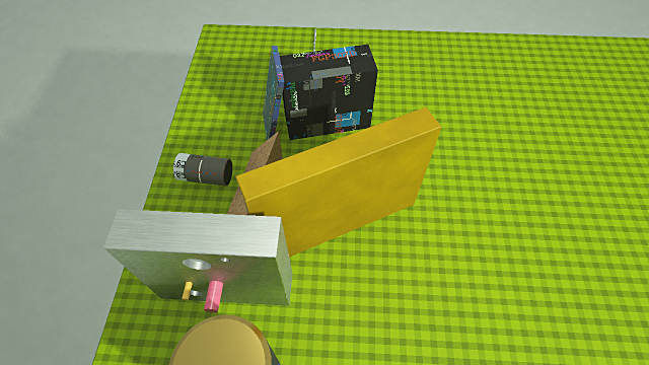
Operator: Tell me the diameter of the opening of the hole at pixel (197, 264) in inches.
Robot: 0.9 inches
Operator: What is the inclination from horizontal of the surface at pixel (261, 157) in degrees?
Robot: 53°
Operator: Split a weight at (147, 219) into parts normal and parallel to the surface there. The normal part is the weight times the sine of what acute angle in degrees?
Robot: 90°
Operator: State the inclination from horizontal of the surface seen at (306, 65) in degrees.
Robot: 0°
